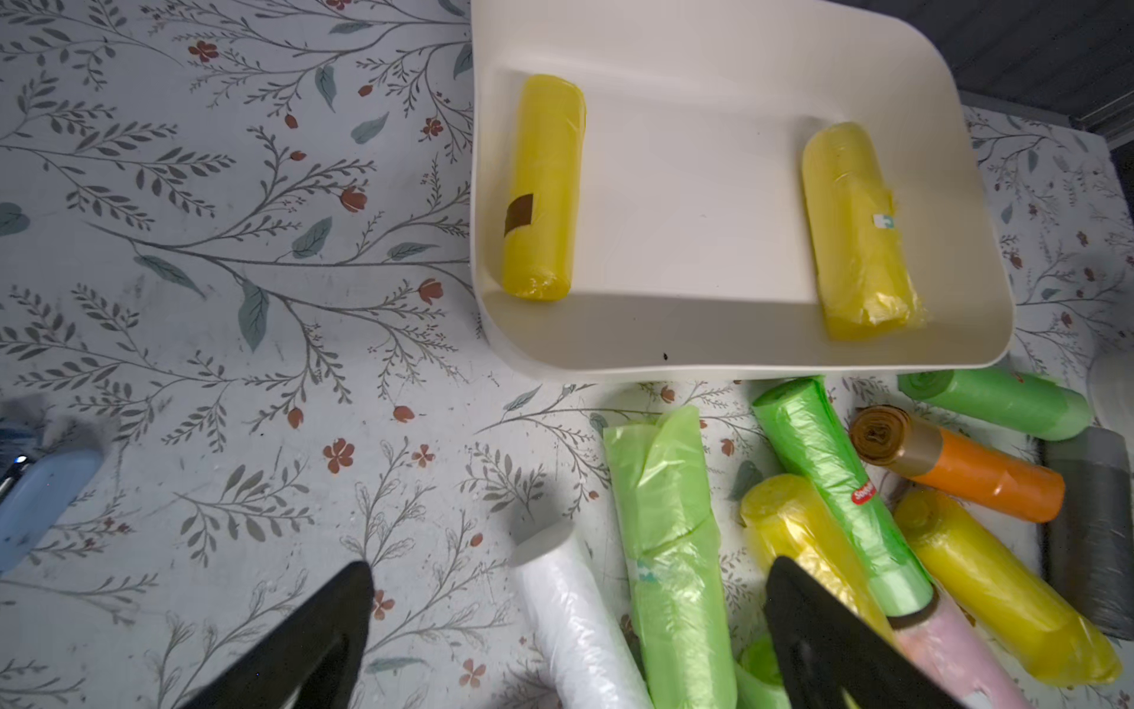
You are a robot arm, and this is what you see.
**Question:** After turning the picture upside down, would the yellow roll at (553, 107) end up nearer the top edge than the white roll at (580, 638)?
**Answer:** no

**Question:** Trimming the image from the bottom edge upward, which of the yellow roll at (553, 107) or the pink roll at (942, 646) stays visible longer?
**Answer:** the yellow roll

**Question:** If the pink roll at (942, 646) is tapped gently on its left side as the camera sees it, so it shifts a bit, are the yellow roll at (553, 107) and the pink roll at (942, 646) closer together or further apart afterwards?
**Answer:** further apart

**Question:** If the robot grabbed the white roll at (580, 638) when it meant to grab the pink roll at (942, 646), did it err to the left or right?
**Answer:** left

